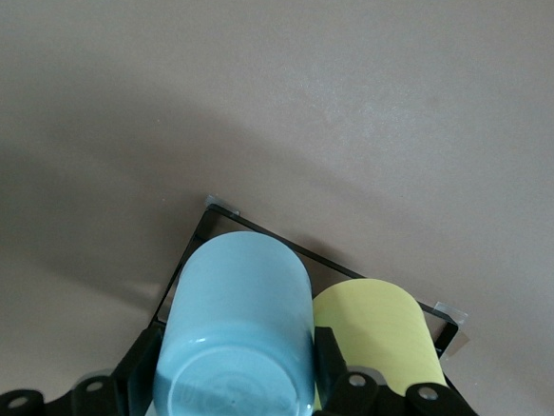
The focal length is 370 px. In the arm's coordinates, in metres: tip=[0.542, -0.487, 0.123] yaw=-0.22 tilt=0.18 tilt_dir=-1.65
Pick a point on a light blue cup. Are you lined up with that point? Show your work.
Light blue cup: pixel (240, 344)
Where the gripper would land: (238, 343)
Error right in the image ≈ 0.003 m
Error up in the image ≈ 0.026 m
Image right, in the arm's axes = (cos(yaw), sin(yaw)) = (cos(-0.22), sin(-0.22)) = (0.976, -0.218)
Image up, in the arm's axes = (-sin(yaw), cos(yaw)) = (0.218, 0.976)
Move = error right * image right + error up * image up = 0.003 * (0.976, -0.218) + 0.026 * (0.218, 0.976) = (0.009, 0.025) m
New position = tip + move = (0.542, -0.487) + (0.009, 0.025) = (0.551, -0.462) m
Distance to move = sqrt(0.009^2 + 0.025^2) = 0.027 m
Lined up (within 0.02 m)? 0.027 >= 0.02, so no
